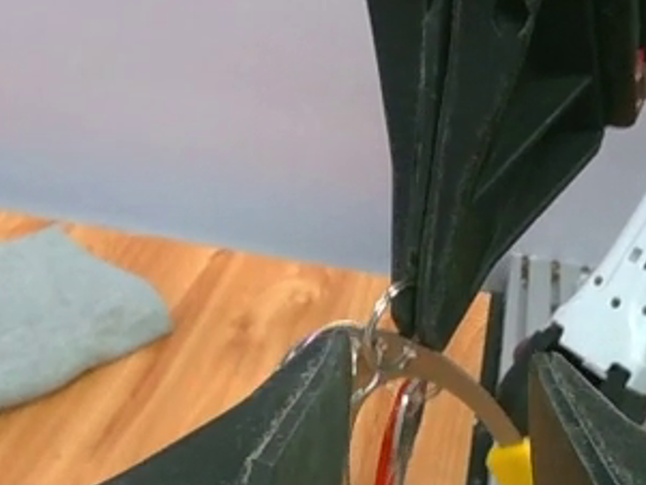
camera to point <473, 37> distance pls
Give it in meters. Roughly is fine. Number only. 0.18
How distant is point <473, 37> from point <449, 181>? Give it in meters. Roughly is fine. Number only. 0.03
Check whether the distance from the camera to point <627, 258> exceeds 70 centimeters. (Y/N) N
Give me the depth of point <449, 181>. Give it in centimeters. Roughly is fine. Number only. 19
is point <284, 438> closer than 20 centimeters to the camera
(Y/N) Y
